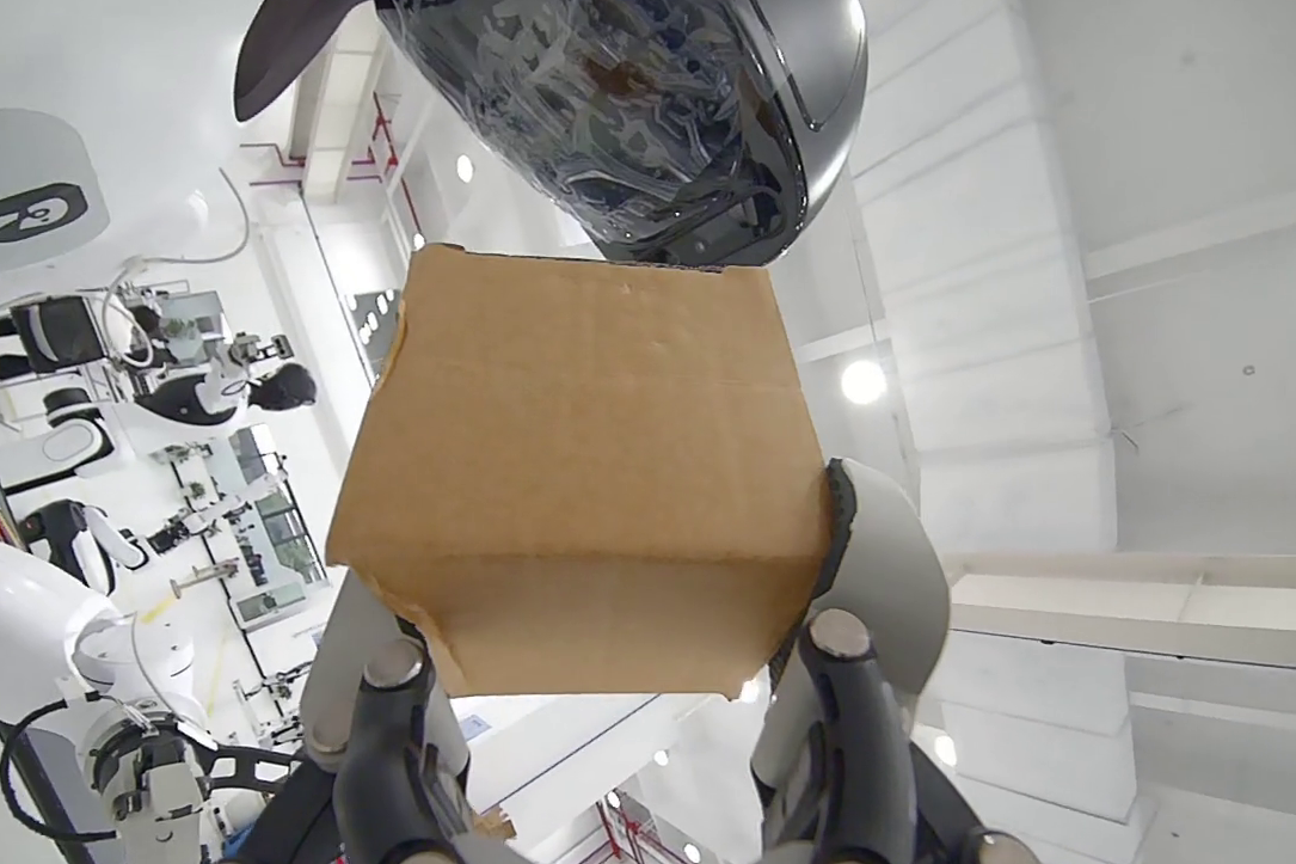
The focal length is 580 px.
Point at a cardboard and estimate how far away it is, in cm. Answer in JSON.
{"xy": [587, 494], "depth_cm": 9.3}
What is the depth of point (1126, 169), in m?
2.888
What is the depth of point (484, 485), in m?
0.092
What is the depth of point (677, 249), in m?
0.310
